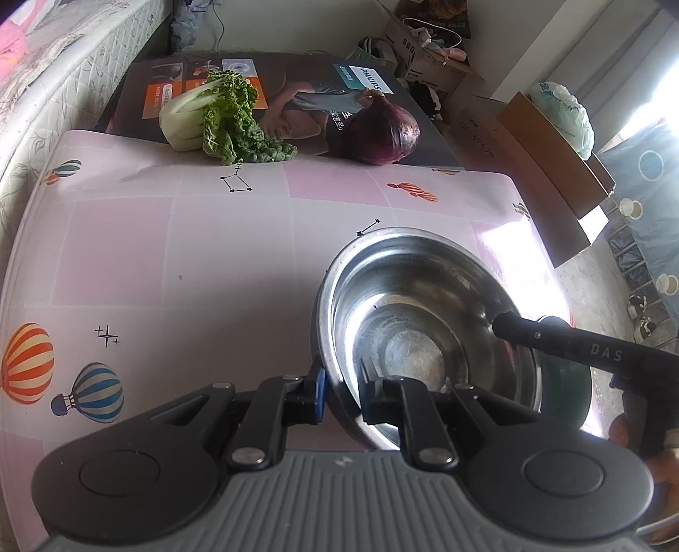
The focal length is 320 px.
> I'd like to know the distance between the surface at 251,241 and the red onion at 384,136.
22.2 cm
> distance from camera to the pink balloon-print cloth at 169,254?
21.7 cm
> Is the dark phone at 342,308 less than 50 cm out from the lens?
not in this picture
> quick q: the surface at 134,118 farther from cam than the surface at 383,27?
no
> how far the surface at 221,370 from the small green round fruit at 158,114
no small green round fruit in this image
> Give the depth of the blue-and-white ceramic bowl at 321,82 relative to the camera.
not in view
